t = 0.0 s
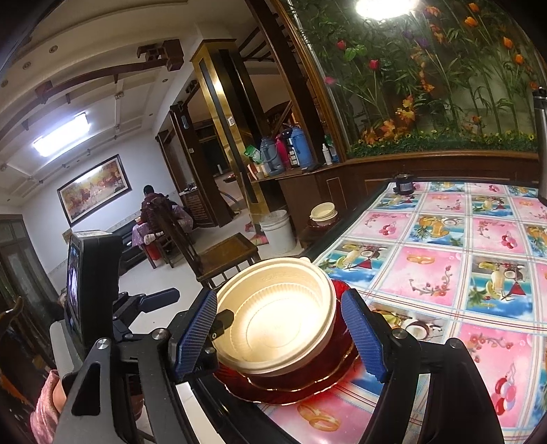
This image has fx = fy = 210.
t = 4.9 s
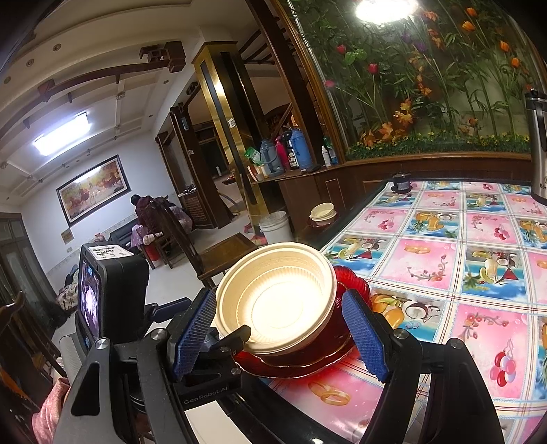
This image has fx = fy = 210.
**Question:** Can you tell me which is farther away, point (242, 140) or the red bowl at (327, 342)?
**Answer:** point (242, 140)

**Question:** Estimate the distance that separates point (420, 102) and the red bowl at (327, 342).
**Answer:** ~5 feet

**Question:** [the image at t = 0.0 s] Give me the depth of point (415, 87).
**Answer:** ~3 feet

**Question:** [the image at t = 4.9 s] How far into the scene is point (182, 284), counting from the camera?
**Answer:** ~8 feet

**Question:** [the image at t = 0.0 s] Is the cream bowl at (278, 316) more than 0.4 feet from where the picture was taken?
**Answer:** yes

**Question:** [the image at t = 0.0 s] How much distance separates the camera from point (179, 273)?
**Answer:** ~9 feet

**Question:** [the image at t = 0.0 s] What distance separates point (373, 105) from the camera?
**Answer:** ~4 feet

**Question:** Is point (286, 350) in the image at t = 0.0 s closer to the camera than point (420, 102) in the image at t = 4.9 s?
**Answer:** yes

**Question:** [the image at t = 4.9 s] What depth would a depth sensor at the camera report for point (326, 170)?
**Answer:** ~5 feet

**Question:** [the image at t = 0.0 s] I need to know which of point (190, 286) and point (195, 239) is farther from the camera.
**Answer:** point (195, 239)

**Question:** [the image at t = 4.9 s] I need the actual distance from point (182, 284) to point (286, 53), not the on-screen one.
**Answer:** ~9 feet

